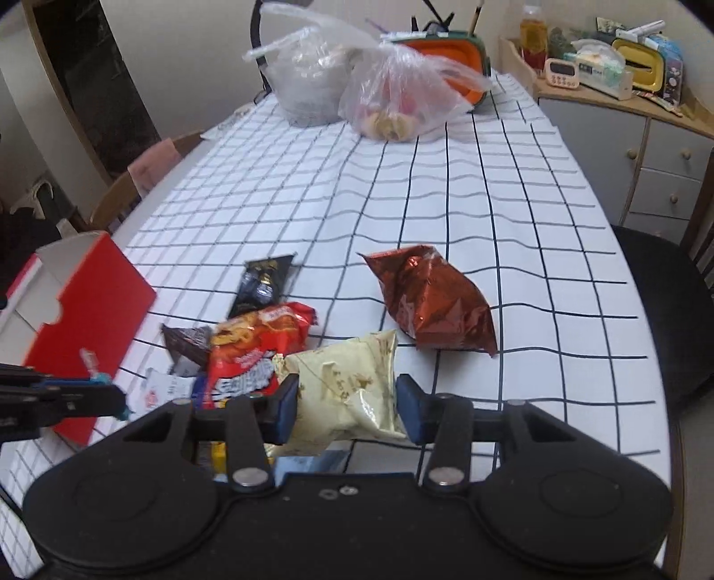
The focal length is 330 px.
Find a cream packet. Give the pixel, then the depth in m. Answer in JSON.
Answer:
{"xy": [346, 393], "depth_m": 0.129}

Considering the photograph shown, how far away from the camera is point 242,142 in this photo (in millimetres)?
622

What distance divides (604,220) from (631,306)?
117 millimetres

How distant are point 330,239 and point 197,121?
1049 millimetres

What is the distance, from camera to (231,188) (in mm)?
486

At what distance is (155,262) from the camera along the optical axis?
40.6 centimetres

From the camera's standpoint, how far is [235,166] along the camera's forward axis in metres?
0.545

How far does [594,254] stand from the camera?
0.826 feet

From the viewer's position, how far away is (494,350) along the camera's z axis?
0.716 feet

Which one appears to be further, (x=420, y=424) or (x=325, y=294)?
(x=325, y=294)

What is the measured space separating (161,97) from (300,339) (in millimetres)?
1251

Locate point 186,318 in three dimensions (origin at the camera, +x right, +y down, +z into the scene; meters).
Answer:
(-0.172, 0.016, 0.320)

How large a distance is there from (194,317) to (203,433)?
263 millimetres

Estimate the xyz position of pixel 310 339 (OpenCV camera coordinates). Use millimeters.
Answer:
(-32, 29, 268)

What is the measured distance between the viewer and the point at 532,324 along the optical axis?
225 millimetres

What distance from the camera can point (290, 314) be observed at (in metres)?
0.243

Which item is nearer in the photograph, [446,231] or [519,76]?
[446,231]

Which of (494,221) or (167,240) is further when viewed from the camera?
(167,240)
